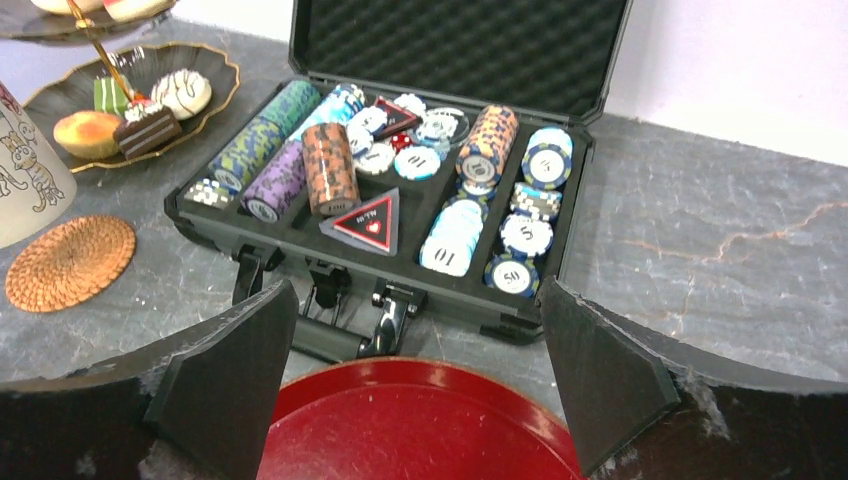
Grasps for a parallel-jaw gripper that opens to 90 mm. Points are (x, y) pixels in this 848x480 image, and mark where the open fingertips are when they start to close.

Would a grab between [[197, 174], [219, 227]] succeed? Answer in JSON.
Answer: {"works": true}

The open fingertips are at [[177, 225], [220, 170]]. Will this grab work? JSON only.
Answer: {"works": false, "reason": "blocked"}

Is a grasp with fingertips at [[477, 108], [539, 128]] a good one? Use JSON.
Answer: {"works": false, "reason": "slips"}

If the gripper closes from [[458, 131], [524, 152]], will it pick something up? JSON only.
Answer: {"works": true}

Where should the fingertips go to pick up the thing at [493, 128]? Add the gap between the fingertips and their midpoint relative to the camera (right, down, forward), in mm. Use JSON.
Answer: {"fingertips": [[451, 132], [531, 151]], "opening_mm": 74, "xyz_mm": [60, -88, 380]}

